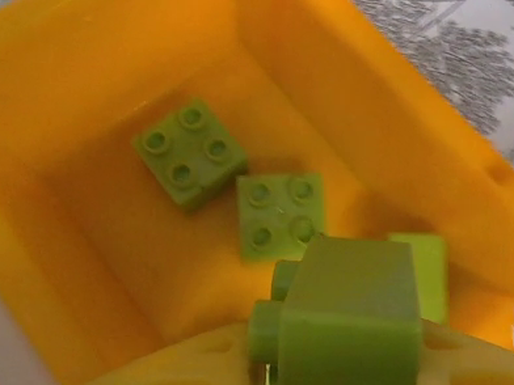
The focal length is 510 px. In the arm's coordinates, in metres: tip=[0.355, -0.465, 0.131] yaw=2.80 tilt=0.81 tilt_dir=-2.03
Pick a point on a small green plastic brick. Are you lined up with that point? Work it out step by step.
Small green plastic brick: pixel (346, 355)
Where the gripper would land if it went straight down: (327, 344)
Gap right in the image ~ -0.001 m
Gap up in the image ~ -0.001 m
Image right, in the arm's axes = (cos(yaw), sin(yaw)) = (cos(2.80), sin(2.80)) = (-0.942, 0.335)
Image up, in the arm's axes = (-sin(yaw), cos(yaw)) = (-0.335, -0.942)
Move = gap right * image right + gap up * image up = -0.001 * (-0.942, 0.335) + (-0.001) * (-0.335, -0.942) = (0.001, 0.001) m
Goal = tip + move = (0.355, -0.465) + (0.001, 0.001) = (0.356, -0.464) m
Length of the move = sqrt(0.001**2 + 0.001**2) = 0.001 m
Lined up (within 0.02 m)? 0.001 < 0.02, so yes
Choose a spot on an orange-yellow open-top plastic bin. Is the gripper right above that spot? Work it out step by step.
Orange-yellow open-top plastic bin: pixel (327, 64)
Where the gripper would land if it went straight down: (327, 344)
Gap right in the image ~ 0.007 m
Gap up in the image ~ 0.086 m
Image right, in the arm's axes = (cos(yaw), sin(yaw)) = (cos(2.80), sin(2.80)) = (-0.942, 0.335)
Image up, in the arm's axes = (-sin(yaw), cos(yaw)) = (-0.335, -0.942)
Move = gap right * image right + gap up * image up = 0.007 * (-0.942, 0.335) + 0.086 * (-0.335, -0.942) = (-0.035, -0.079) m
Goal = tip + move = (0.355, -0.465) + (-0.035, -0.079) = (0.320, -0.544) m
Length of the move = sqrt((-0.035)**2 + (-0.079)**2) = 0.086 m
Lined up (within 0.02 m)? 0.086 >= 0.02, so no
